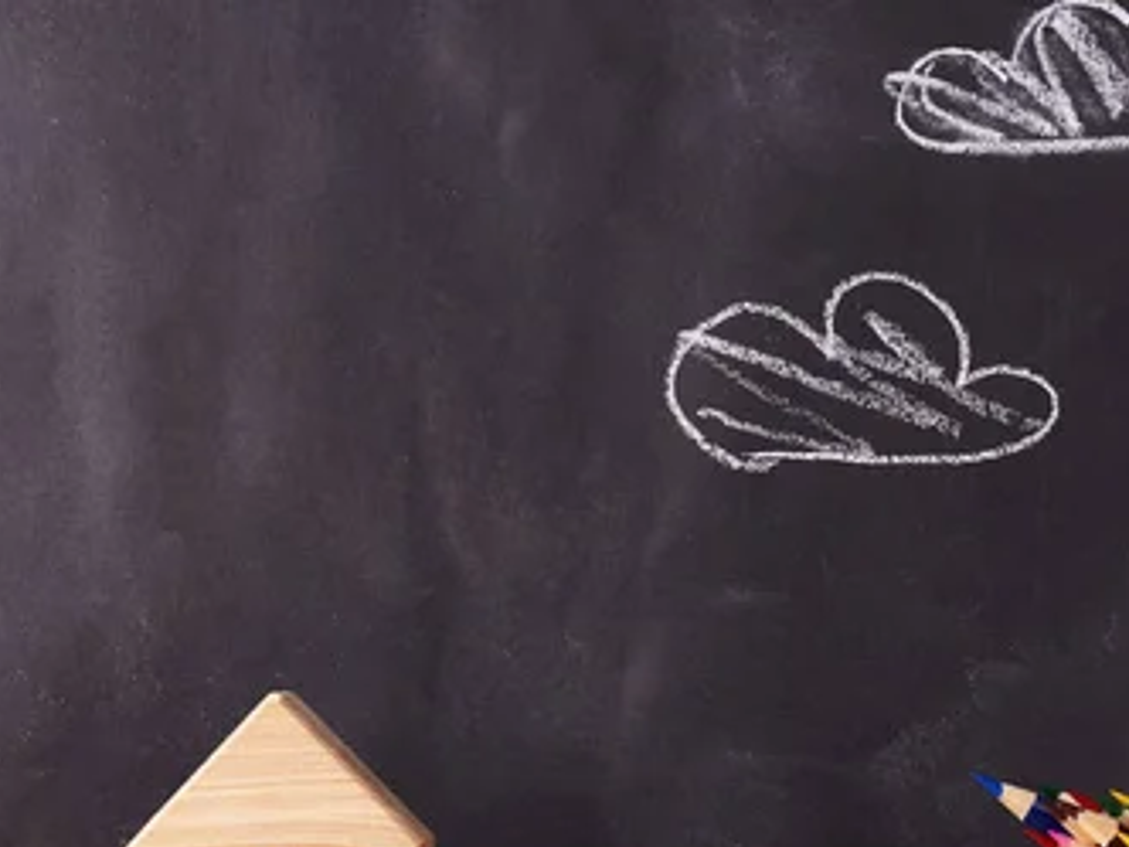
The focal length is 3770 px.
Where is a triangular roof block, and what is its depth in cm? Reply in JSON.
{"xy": [283, 801], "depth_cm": 91.3}
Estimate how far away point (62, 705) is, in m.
0.973
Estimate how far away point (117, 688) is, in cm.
97.3
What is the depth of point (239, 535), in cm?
97.4
